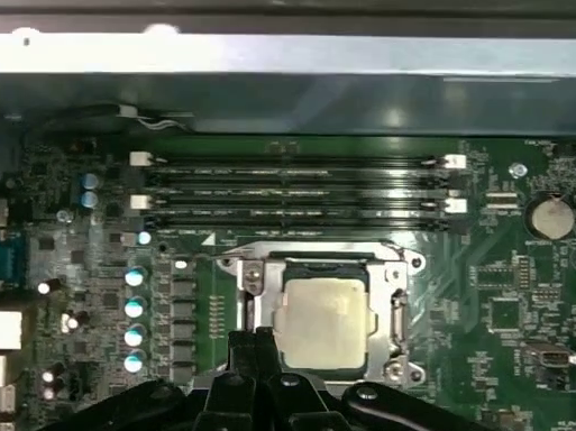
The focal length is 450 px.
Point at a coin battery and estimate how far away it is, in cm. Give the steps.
Pixel: (547, 219)
Endpoints: (528, 219), (575, 219)
Span in pixels = 575 − 528 = 47 px
Real span ≈ 2.3 cm
Depth = focal length × real span ÷ span in pixels = 450 × 2.3 ÷ 47 = 22.0 cm
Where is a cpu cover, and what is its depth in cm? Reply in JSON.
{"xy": [400, 312], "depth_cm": 21.4}
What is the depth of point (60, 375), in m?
0.213
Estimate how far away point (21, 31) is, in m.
0.075
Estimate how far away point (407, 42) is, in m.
0.074
